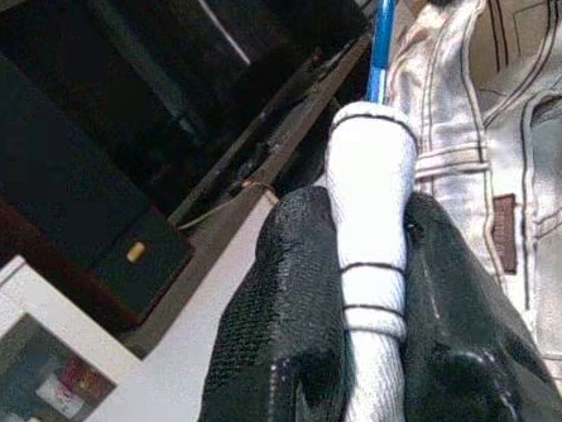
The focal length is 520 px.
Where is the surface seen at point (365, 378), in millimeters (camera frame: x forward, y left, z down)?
(62, -10, 20)

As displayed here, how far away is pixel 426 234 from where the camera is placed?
73mm

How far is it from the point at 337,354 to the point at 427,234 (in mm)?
24

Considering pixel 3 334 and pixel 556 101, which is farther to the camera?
pixel 3 334

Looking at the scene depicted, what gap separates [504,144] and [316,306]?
0.23 meters

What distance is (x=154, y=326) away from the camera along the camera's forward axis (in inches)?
43.85

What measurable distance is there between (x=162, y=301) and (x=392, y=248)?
1138 millimetres

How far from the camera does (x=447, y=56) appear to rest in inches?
10.50

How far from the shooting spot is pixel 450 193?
25.4cm

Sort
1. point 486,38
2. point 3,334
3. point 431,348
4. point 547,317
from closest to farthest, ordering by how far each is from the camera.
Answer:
point 431,348
point 547,317
point 486,38
point 3,334

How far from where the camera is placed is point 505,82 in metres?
0.29

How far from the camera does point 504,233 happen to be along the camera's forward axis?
0.24 metres

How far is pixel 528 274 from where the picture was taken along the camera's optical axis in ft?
0.76

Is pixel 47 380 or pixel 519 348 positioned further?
pixel 47 380

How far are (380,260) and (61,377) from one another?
1073 millimetres

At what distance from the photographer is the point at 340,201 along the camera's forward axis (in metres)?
0.08

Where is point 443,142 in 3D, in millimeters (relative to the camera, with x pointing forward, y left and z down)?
(262, -85, -36)

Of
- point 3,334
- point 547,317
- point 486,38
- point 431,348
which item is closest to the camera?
point 431,348

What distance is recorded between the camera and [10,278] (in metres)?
0.95

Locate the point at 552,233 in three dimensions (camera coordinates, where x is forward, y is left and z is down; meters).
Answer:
(0.225, -0.122, 0.010)

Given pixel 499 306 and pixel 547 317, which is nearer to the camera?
pixel 499 306

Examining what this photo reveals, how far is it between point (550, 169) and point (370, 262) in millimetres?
217
